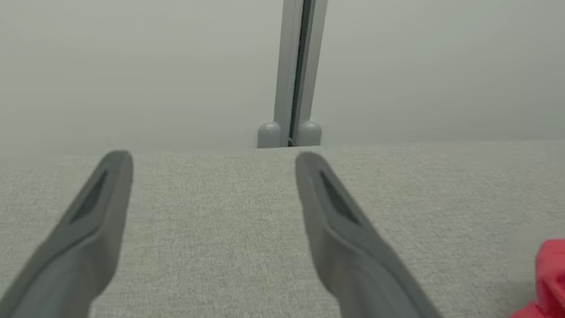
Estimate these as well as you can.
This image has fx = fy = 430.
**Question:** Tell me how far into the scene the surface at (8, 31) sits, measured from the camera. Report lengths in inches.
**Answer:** 22.4 in

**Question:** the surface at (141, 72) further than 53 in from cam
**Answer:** no

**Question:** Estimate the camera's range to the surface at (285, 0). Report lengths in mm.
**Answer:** 627 mm

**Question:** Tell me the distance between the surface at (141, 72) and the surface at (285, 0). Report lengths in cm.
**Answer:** 24.7 cm

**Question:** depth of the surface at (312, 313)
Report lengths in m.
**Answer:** 0.249 m

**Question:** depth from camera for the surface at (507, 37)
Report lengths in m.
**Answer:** 0.725 m

